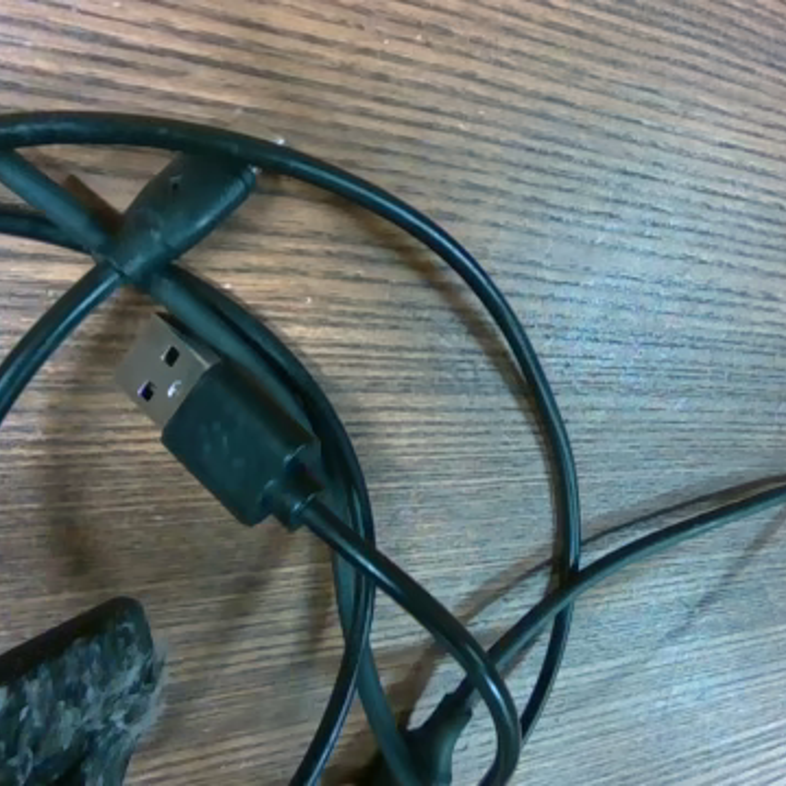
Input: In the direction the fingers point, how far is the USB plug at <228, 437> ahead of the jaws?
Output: 1.0 centimeters.
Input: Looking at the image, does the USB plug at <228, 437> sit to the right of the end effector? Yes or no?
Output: No.
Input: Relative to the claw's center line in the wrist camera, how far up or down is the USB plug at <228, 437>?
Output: Up by 2.6 centimeters.
